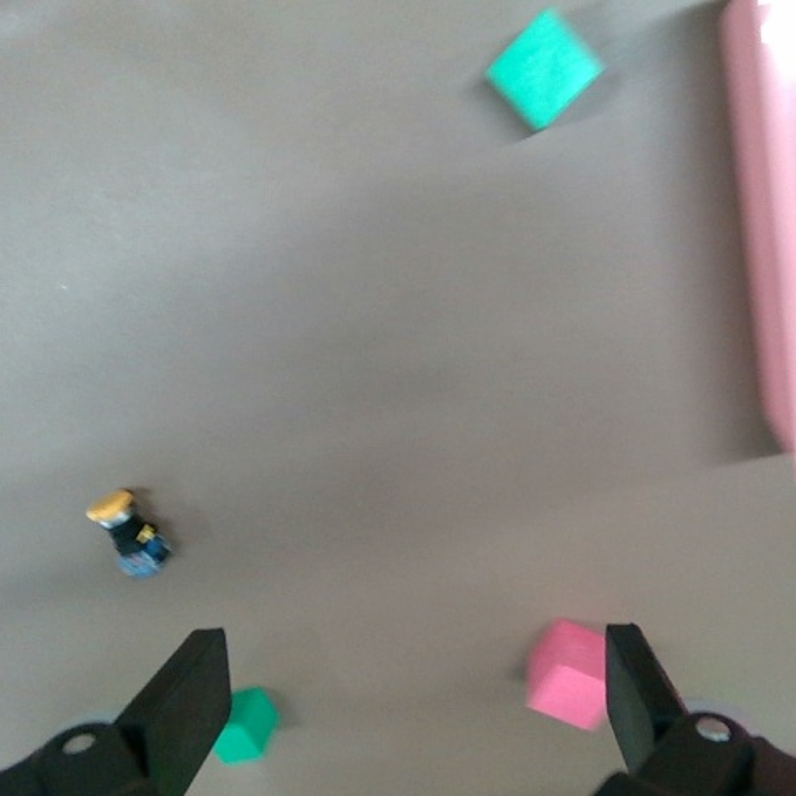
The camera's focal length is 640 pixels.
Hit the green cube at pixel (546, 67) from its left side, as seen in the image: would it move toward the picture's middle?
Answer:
no
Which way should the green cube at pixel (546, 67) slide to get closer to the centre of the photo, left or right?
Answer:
left
